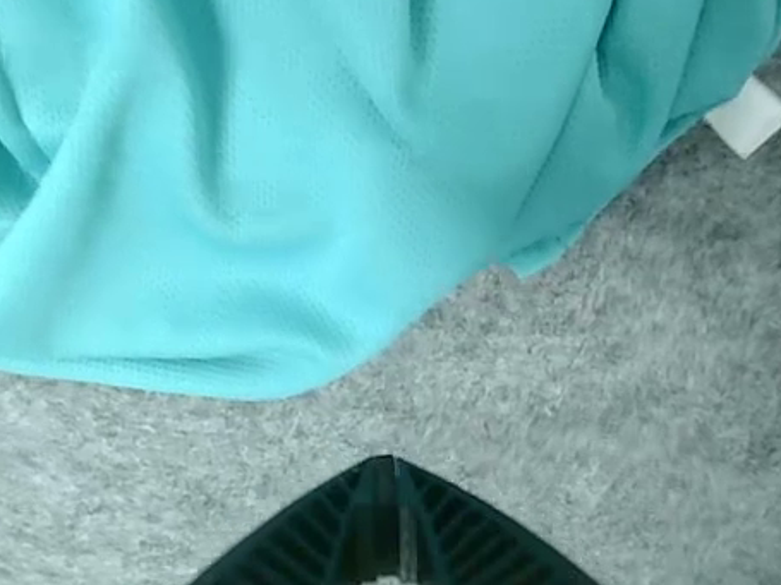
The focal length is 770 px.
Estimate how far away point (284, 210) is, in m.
0.160
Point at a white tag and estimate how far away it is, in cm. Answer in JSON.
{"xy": [747, 117], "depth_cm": 15.9}
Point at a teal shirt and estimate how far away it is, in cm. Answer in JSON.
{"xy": [289, 138], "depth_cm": 15.1}
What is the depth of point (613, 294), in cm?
18.8
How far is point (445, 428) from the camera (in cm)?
20.3
